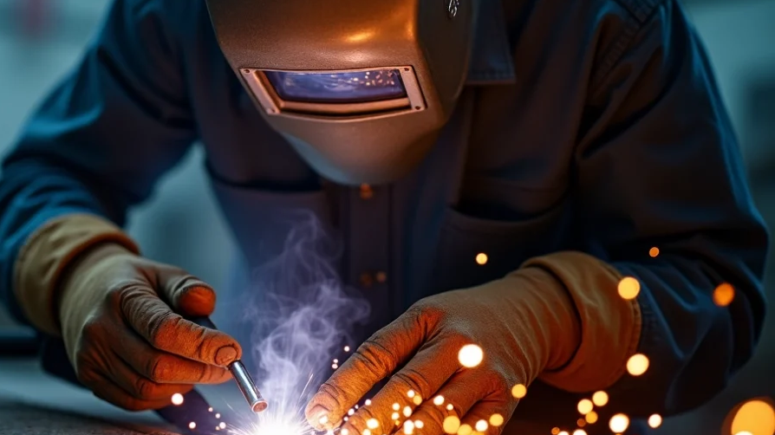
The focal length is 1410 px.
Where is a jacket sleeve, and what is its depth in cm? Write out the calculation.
Location: (671, 211)
Edges: (646, 18), (696, 405)
Size in the image = √((696 − 646)² + (405 − 18)²) = 390 px
Actual size ≈ 32.6 cm
Distance from the camera = focal length × actual size / size in the image = 1410 × 32.6 / 390 = 117.9 cm
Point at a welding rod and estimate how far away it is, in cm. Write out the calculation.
Location: (240, 374)
Edges: (201, 316), (262, 410)
Size in the image = √((262 − 201)² + (410 − 316)²) = 112 px
Actual size ≈ 8.2 cm
Distance from the camera = focal length × actual size / size in the image = 1410 × 8.2 / 112 = 103.2 cm
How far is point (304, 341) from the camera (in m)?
1.25
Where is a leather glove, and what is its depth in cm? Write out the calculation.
Location: (505, 342)
Edges: (306, 418), (634, 301)
Size in the image = √((634 − 306)² + (418 − 301)²) = 348 px
Actual size ≈ 26.1 cm
Distance from the camera = focal length × actual size / size in the image = 1410 × 26.1 / 348 = 105.8 cm
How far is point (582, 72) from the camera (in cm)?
118.8
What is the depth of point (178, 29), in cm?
133.4
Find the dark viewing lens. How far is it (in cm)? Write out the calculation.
Location: (338, 86)
Edges: (270, 82), (405, 87)
Size in the image = √((405 − 270)² + (87 − 82)²) = 135 px
Actual size ≈ 10.1 cm
Distance from the camera = focal length × actual size / size in the image = 1410 × 10.1 / 135 = 105.5 cm
